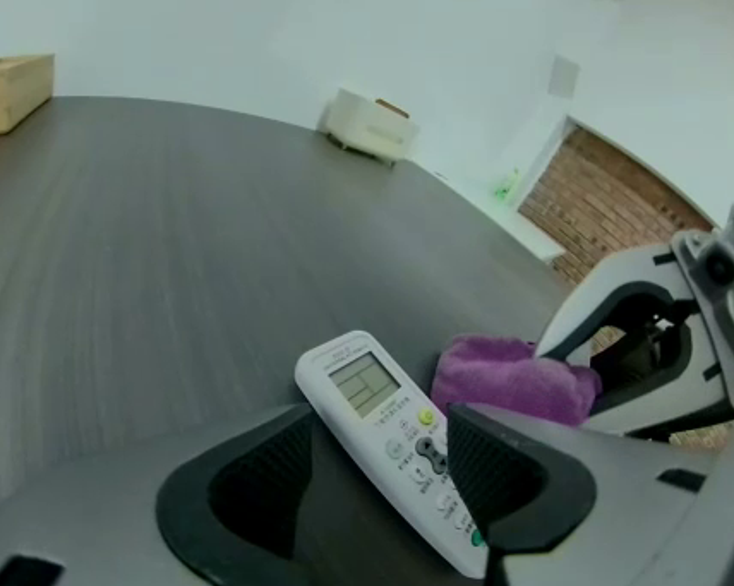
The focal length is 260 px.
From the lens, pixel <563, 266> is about 137.1 cm away.
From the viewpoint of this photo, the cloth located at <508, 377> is 12.0 cm away.
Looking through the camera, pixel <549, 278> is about 53.5 cm away.
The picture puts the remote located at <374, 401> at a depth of 11.2 cm.
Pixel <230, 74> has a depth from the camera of 40.9 cm.
